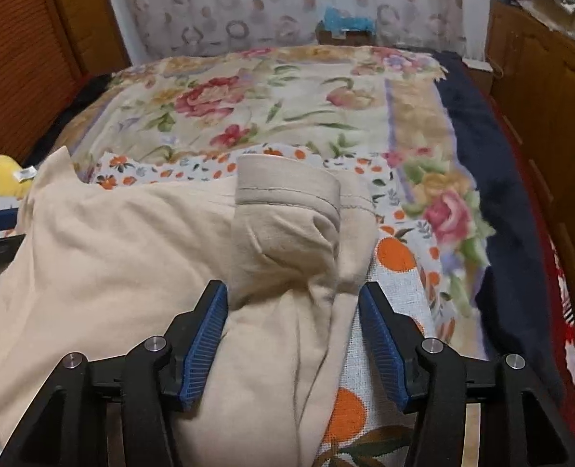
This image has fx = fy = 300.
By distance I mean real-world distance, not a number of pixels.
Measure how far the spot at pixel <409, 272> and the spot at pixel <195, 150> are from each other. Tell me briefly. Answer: Around 64.8 cm.
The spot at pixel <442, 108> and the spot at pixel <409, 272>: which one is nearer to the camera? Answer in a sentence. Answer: The spot at pixel <409, 272> sits closer.
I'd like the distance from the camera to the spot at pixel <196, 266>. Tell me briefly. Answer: 12.9 cm.
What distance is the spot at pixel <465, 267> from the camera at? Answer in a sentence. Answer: I'd estimate 40.8 cm.
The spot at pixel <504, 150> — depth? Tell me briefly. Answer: Roughly 54.8 cm.
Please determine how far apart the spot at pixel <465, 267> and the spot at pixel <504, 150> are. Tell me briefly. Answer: Somewhere around 36.9 cm.
